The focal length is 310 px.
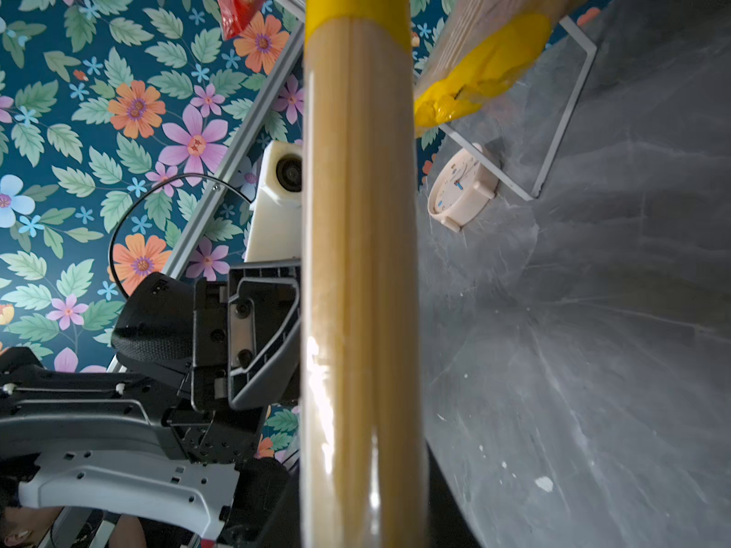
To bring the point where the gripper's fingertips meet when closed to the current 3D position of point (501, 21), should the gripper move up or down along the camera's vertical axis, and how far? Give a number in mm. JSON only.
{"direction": "up", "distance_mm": 178}

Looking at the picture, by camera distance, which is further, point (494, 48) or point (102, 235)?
point (102, 235)

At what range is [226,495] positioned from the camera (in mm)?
355

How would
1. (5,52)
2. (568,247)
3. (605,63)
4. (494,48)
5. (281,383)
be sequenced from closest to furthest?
(281,383), (494,48), (568,247), (605,63), (5,52)

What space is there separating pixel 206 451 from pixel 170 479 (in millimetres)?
131

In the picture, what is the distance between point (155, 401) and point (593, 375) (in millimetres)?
348

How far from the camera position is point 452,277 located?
0.441 m

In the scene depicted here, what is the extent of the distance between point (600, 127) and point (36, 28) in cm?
90.7

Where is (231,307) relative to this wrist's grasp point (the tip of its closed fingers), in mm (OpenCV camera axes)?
(-64, -33, 53)

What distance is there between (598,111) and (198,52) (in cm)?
71.0

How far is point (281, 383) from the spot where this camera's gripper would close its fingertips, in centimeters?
5.4

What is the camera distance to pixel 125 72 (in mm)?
580

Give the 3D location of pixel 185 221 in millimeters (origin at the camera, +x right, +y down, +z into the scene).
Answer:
(-375, -104, 634)

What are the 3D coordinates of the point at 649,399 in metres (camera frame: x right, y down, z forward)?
(0.178, 0.074, 0.195)

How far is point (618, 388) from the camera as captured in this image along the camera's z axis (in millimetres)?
212

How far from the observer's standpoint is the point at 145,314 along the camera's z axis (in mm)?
207

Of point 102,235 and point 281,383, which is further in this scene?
point 102,235

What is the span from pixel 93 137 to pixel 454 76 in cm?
69.8

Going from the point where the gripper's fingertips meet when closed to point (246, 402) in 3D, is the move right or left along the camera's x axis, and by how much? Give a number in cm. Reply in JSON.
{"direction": "left", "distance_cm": 5.3}

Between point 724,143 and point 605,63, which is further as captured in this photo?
point 605,63

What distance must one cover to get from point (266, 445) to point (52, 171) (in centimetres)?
67.2

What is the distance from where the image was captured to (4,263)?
54.9 centimetres

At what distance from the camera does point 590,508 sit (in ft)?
0.652

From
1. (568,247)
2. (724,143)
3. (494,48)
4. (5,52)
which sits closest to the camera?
(494,48)

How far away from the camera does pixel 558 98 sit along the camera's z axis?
15.84 inches

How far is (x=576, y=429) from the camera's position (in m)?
0.224

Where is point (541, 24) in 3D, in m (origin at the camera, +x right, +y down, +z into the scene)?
(0.088, -0.118, 0.150)
